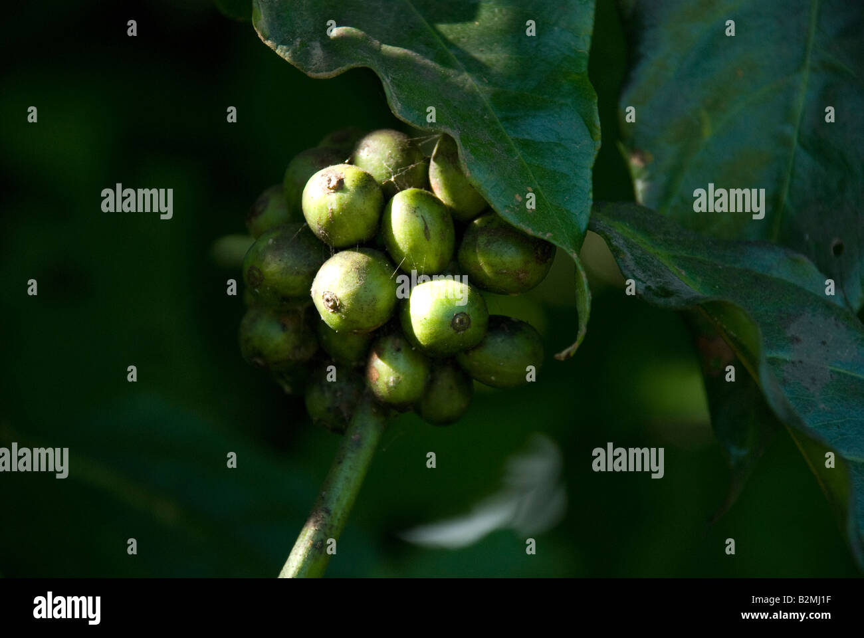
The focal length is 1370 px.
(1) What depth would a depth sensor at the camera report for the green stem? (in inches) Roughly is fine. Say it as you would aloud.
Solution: eight inches
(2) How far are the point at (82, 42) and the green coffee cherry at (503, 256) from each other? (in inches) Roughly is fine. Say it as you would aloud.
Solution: five inches
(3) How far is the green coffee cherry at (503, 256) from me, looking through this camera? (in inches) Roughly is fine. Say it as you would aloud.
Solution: eight inches
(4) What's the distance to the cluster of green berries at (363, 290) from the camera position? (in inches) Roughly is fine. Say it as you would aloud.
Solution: eight inches
